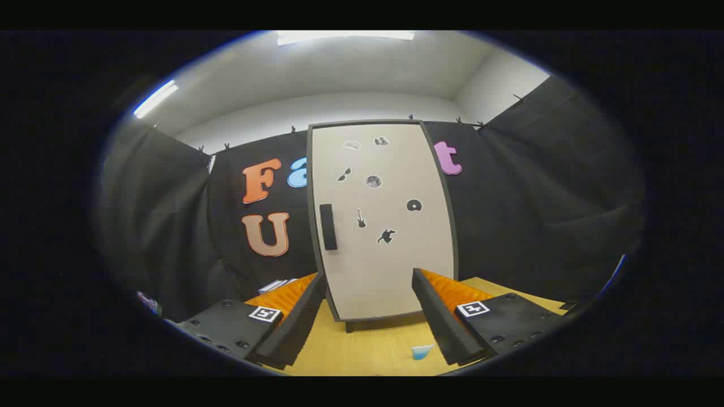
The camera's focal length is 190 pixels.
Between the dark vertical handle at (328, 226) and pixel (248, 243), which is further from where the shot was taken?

Of the two, pixel (248, 243) and the dark vertical handle at (328, 226), the farther is pixel (248, 243).

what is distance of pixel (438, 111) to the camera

Pixel (438, 111) appears at a camera distance of 187.1cm.

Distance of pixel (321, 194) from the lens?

From the lens, pixel (321, 194) is about 49.9cm away.

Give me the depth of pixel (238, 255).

From where the picture was taken, pixel (238, 255) is about 87.7cm away.

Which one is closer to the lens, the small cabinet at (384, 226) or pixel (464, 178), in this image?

Of the small cabinet at (384, 226) and pixel (464, 178), nearest the camera position is the small cabinet at (384, 226).

